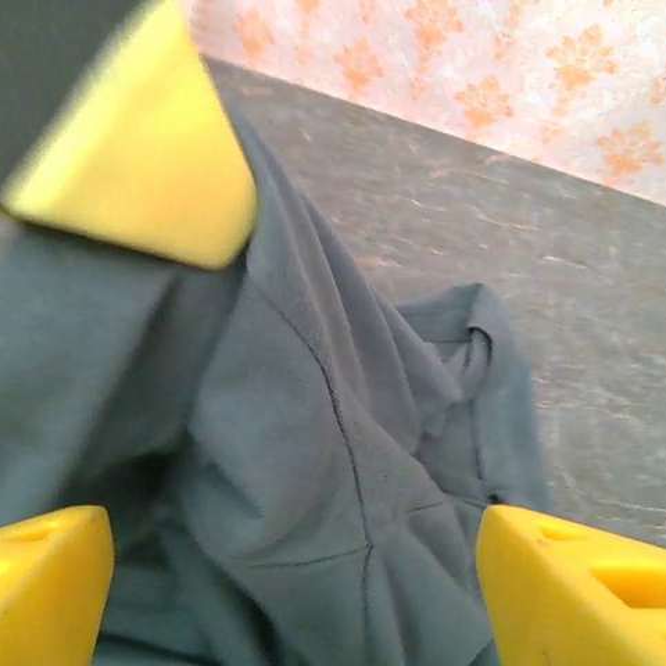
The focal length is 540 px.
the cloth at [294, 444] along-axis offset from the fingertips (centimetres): 2.0
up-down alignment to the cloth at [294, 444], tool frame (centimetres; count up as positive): 0.3
